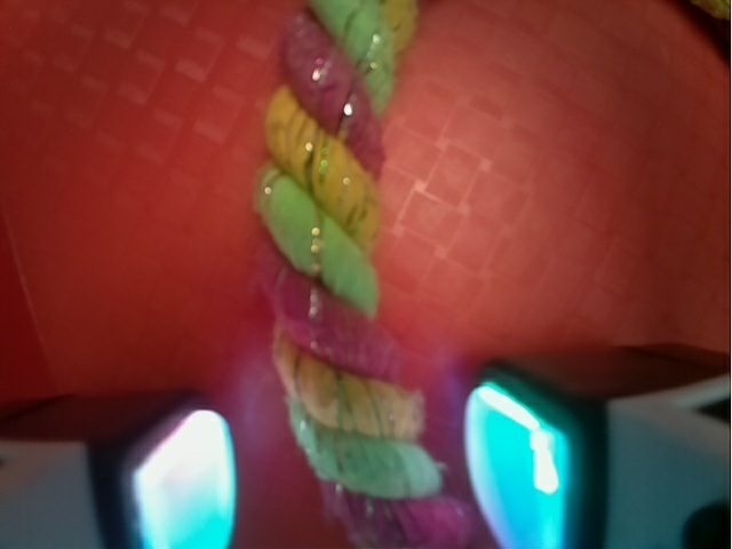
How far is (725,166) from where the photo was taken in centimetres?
6.9

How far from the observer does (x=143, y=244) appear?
7.2 cm

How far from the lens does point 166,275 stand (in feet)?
0.236

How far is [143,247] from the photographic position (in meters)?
0.072

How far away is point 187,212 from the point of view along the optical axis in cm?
7.1
